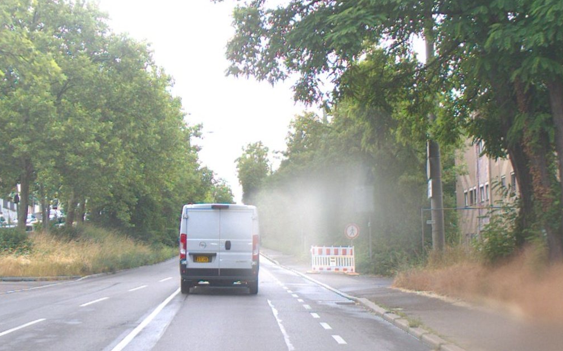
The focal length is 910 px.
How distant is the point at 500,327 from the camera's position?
1343 cm

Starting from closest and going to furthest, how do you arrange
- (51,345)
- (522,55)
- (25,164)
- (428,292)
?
1. (51,345)
2. (522,55)
3. (428,292)
4. (25,164)

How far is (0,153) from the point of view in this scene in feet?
127

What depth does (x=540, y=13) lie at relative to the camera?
15.0m

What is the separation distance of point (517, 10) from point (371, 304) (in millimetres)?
6494

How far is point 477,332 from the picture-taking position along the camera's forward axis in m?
12.9

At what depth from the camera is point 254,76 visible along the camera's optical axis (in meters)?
19.8

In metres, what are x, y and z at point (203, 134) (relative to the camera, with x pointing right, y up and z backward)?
(-5.43, 2.70, -63.70)

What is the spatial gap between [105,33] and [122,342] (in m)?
31.6

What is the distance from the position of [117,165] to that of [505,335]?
91.0ft

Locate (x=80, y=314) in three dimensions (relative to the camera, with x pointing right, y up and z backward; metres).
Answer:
(-3.97, -2.60, -17.76)

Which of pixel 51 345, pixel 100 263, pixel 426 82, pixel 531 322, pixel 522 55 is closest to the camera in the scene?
pixel 51 345

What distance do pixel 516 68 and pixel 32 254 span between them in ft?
79.2

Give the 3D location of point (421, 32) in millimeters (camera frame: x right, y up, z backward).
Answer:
(3251, 3153, -21446)

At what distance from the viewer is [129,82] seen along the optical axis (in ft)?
131

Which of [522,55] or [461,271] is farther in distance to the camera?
[461,271]

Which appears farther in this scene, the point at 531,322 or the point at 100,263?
the point at 100,263

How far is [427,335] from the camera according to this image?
13.2m

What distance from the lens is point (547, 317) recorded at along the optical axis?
13150mm

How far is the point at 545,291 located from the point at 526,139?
3.18m

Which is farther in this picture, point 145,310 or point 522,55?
point 145,310

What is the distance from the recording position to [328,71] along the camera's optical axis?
58.7 ft

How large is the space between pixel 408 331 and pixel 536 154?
14.9ft
